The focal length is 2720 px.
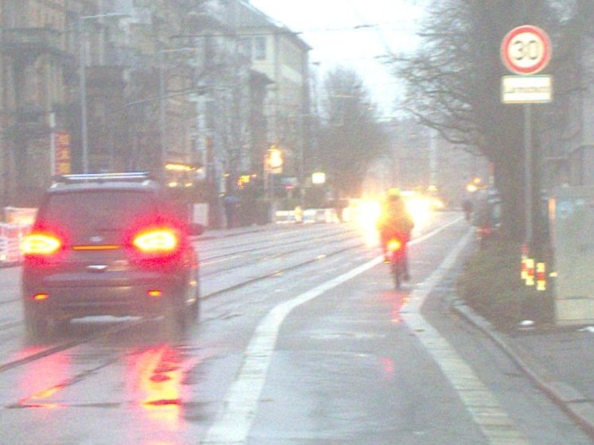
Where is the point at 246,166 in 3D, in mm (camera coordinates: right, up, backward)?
(-631, 698, -33959)

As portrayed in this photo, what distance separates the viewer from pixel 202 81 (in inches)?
1330

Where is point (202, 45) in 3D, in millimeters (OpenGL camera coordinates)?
(-1167, 2171, -33677)

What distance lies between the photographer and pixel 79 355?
29.8 m

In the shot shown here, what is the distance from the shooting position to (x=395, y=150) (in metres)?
33.8

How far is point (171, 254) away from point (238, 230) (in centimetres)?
406

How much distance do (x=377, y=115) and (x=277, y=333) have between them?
5597mm

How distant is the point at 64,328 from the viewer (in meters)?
29.9

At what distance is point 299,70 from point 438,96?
1.75 m

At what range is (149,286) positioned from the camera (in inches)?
1166

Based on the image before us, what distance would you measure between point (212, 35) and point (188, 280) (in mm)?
5042

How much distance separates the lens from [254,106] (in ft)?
111

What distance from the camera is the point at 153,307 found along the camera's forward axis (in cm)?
3013

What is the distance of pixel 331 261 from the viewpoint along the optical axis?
3393cm

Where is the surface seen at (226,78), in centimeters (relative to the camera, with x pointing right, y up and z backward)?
(-88, 178, -3395)

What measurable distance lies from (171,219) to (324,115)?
4752 millimetres

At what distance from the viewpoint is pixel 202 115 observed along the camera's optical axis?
33796mm

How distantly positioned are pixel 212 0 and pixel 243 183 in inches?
90.4
